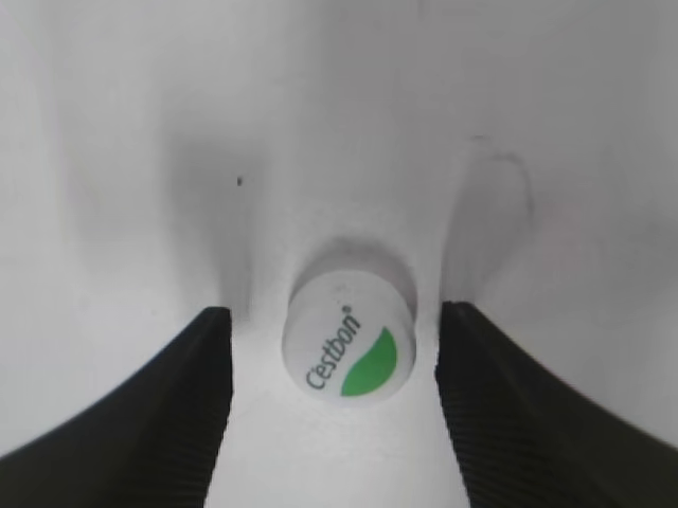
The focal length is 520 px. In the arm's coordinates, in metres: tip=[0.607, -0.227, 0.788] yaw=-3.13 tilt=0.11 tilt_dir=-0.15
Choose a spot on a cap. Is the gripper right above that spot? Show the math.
Cap: pixel (349, 345)
Spot straight below the gripper: (336, 343)
Error right in the picture ≈ 0.004 m
Error up in the picture ≈ 0.006 m
Picture right, in the arm's axes = (cos(yaw), sin(yaw)) = (cos(-3.13), sin(-3.13)) = (-1.000, -0.012)
Picture up, in the arm's axes = (-sin(yaw), cos(yaw)) = (0.012, -1.000)
Move = error right × picture right + error up × picture up = 0.004 × (-1.000, -0.012) + 0.006 × (0.012, -1.000) = (-0.004, -0.006) m
Target = tip + move = (0.607, -0.227) + (-0.004, -0.006) = (0.603, -0.233) m
Length of the move = √((-0.004)² + (-0.006)²) = 0.007 m
Lined up (within 0.02 m)? 0.007 < 0.02, so yes
